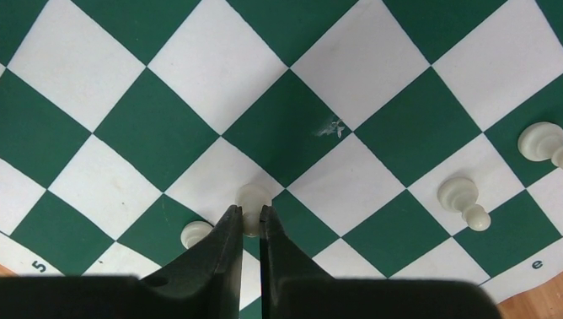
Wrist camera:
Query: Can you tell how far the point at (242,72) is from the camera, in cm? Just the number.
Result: 13.2
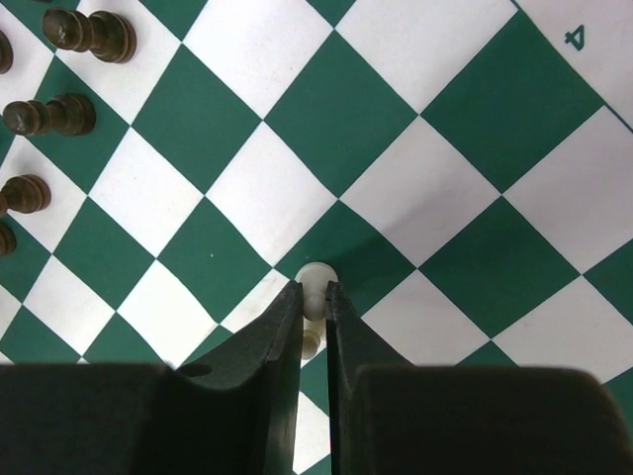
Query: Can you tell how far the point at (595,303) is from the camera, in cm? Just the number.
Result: 13.4
